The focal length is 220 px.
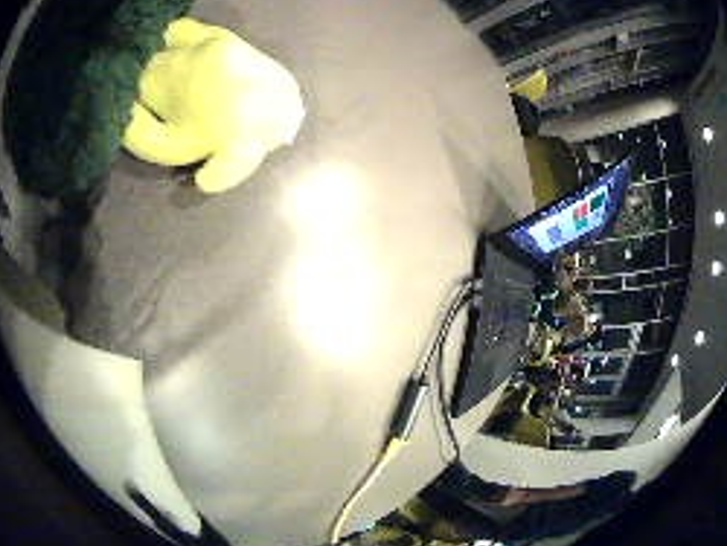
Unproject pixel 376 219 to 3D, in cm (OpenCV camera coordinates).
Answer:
(1.0, -4.2, 16.9)

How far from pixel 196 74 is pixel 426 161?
214 mm

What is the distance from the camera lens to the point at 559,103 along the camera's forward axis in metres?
2.06

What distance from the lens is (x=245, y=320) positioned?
0.12 meters

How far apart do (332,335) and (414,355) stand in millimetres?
98

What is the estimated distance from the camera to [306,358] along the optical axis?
0.477 ft

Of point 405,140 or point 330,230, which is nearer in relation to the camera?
point 330,230

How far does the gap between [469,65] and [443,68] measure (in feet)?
0.57

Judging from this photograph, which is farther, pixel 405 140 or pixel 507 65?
pixel 507 65

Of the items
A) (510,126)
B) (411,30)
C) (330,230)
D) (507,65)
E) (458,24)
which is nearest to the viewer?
(330,230)

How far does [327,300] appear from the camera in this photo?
5.92 inches

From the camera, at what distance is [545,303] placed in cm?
50.8

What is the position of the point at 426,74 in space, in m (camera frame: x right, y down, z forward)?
(0.085, -0.256, 0.198)

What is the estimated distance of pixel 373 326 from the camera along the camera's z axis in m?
0.18

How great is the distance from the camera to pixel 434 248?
0.22m

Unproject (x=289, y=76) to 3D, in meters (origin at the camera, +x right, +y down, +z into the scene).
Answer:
(-0.038, -0.090, 0.072)

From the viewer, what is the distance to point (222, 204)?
102 mm

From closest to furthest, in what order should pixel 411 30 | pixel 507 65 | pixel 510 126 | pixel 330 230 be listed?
pixel 330 230, pixel 411 30, pixel 510 126, pixel 507 65

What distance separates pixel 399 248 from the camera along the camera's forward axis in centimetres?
18.8

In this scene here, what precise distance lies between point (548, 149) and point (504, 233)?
852 mm

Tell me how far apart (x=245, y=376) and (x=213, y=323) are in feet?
0.12

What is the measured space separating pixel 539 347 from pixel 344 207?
3.19 m

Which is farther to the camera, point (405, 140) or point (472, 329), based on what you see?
point (472, 329)
